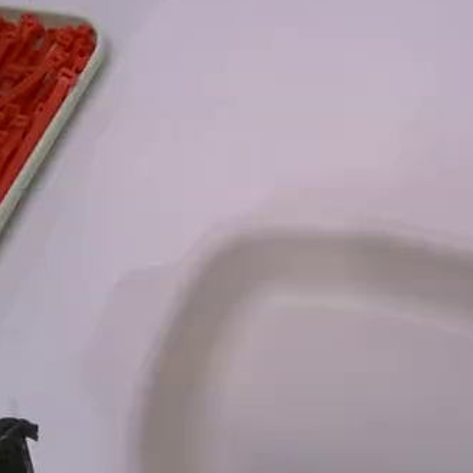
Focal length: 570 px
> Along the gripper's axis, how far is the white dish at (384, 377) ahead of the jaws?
5.1 inches.
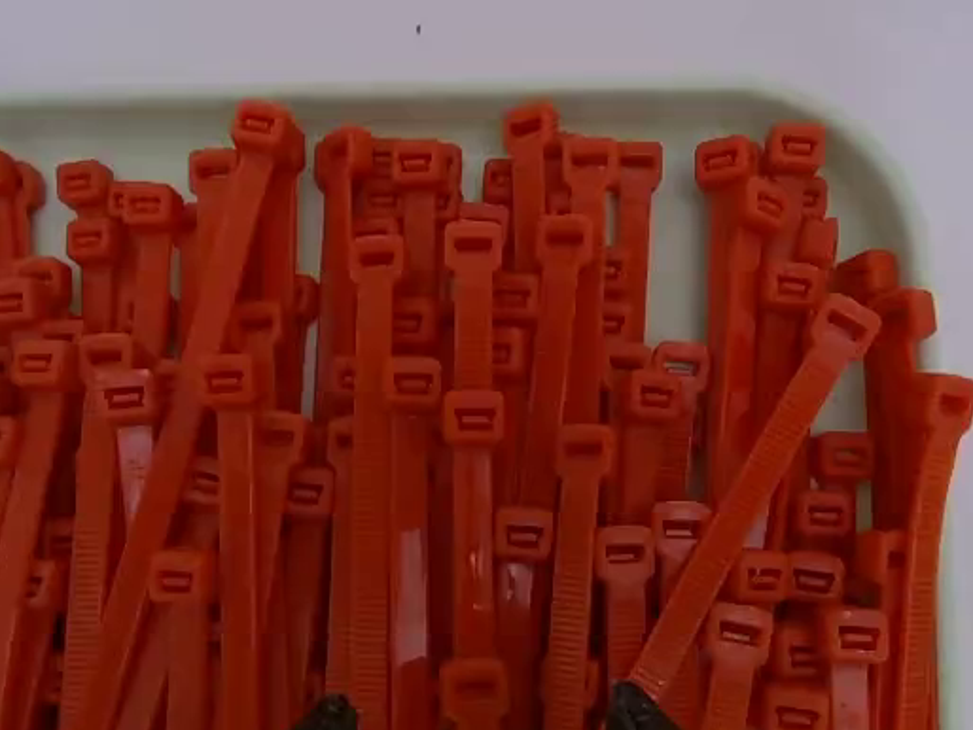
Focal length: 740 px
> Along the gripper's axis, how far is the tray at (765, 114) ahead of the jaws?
3.0 inches.
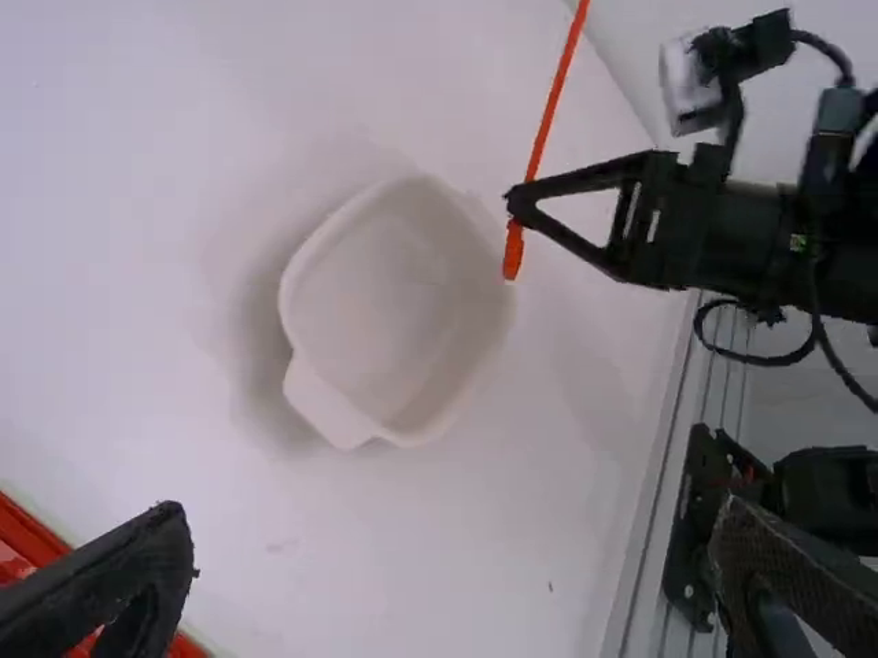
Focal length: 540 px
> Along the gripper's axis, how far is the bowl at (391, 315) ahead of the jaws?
11.3 inches.
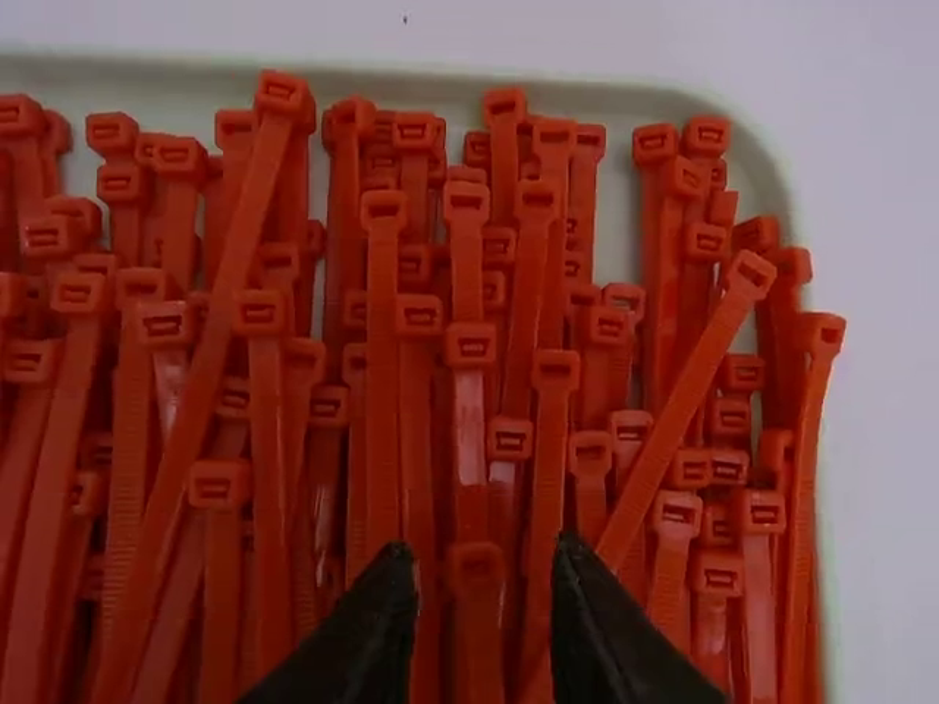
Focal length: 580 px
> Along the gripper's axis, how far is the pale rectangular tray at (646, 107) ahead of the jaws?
3.0 inches.
